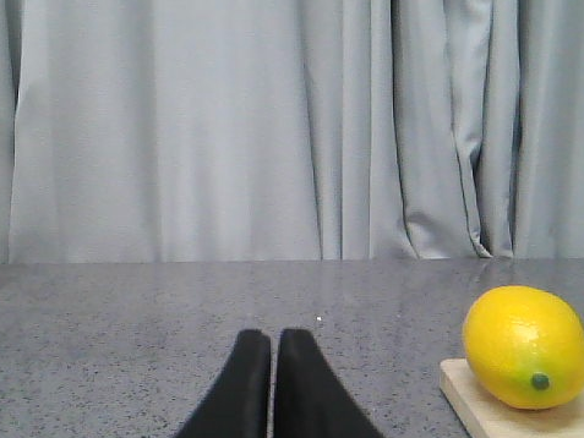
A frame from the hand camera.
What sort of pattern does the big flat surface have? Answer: It is covered in fine light and dark speckles.
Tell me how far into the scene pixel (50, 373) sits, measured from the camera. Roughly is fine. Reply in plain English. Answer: Roughly 17 inches from the viewpoint.
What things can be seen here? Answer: Curtains, a grey surface, a yellow fruit-like object, a pale board and dark gripper fingers
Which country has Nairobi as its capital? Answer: Kenya
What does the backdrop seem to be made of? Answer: It seems to be made of fabric.
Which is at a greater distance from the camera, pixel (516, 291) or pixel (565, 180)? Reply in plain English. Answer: Probably pixel (565, 180).
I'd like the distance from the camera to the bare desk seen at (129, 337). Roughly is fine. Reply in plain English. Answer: Depth: 20 inches.
